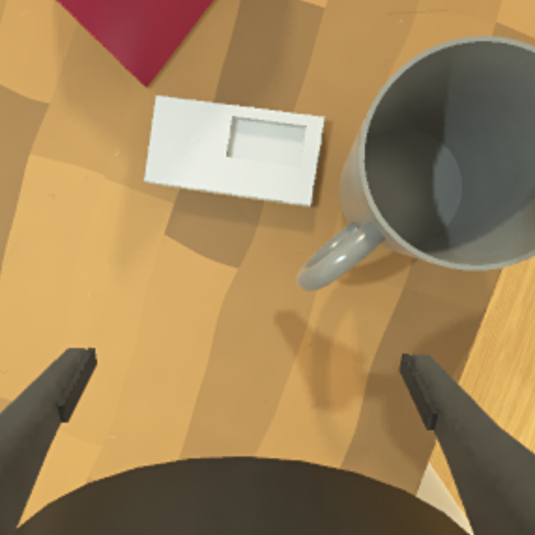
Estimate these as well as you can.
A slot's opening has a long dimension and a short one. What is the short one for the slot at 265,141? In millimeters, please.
22
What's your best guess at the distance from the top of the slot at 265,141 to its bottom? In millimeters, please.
6
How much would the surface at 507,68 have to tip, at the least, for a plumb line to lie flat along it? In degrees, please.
3
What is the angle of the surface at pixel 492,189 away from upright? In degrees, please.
4
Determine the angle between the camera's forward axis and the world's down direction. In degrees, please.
4
